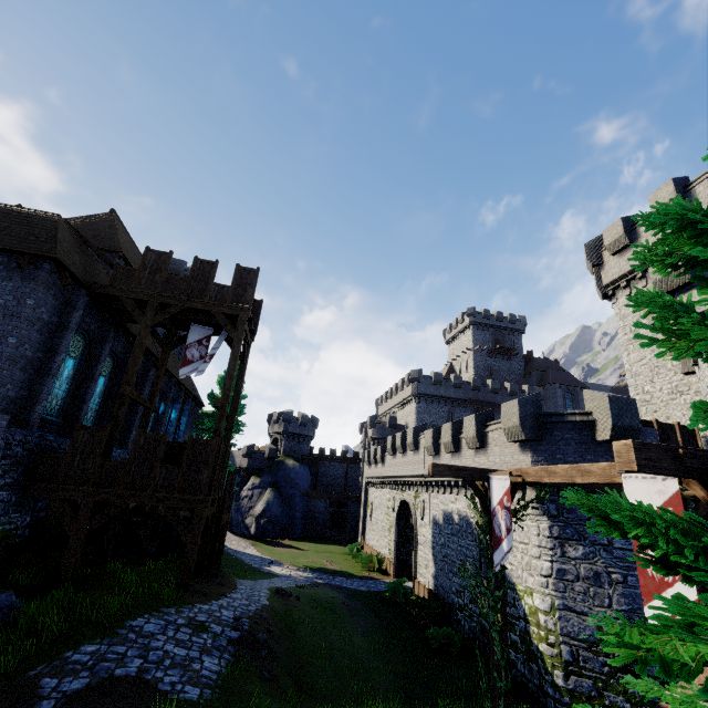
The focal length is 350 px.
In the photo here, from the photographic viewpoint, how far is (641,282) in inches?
802

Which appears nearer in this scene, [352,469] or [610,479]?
[610,479]

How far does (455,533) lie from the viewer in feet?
72.3

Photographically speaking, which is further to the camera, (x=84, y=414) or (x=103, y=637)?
(x=84, y=414)

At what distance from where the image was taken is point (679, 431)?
16156mm

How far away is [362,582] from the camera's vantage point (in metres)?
28.5

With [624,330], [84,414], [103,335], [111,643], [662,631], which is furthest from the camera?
[624,330]

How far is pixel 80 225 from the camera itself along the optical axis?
2447 centimetres

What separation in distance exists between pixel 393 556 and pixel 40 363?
97.0ft

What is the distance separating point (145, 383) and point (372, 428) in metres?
37.1

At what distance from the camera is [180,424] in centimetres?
3234

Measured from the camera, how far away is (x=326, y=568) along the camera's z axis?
3222 cm

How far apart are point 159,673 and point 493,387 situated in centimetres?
5118

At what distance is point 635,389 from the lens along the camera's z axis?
64.7 feet

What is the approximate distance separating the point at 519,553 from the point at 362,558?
69.4 feet

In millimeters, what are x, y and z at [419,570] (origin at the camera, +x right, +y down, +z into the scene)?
(4872, 16008, 26203)

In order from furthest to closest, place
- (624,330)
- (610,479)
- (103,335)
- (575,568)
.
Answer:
(624,330) → (103,335) → (575,568) → (610,479)

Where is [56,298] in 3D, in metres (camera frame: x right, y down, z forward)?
(-11.71, -2.20, 13.95)

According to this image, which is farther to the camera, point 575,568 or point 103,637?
point 575,568

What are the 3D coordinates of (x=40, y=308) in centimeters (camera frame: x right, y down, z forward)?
(-1166, -171, 1316)

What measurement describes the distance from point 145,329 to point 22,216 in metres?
6.84

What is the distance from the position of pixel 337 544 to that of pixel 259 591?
31.7 m

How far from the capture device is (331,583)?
27094 mm
